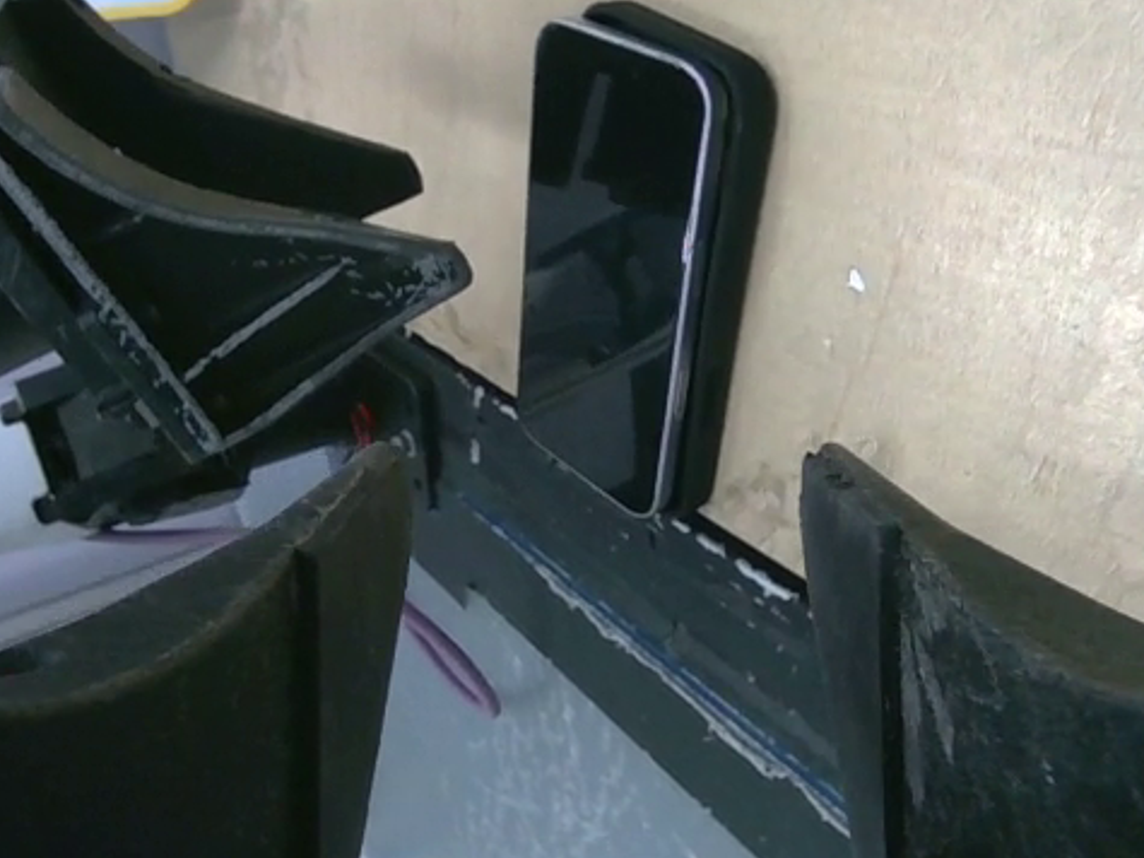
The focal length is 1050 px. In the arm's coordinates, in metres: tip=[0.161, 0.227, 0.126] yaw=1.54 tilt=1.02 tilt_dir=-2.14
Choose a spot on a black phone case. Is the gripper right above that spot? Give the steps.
Black phone case: at (742, 140)
Spot straight below the gripper: (1078, 288)
Offset right in the image ≈ -0.088 m
Offset up in the image ≈ 0.014 m
Image right, in the arm's axes = (cos(yaw), sin(yaw)) = (cos(1.54), sin(1.54)) = (0.031, 1.000)
Image up, in the arm's axes = (-sin(yaw), cos(yaw)) = (-1.000, 0.031)
Move = offset right × image right + offset up × image up = -0.088 × (0.031, 1.000) + 0.014 × (-1.000, 0.031) = (-0.017, -0.088) m
Target = tip + move = (0.161, 0.227) + (-0.017, -0.088) = (0.144, 0.139) m
Length of the move = √((-0.017)² + (-0.088)²) = 0.090 m
Lined up (within 0.02 m)? 0.090 ≥ 0.02, so no
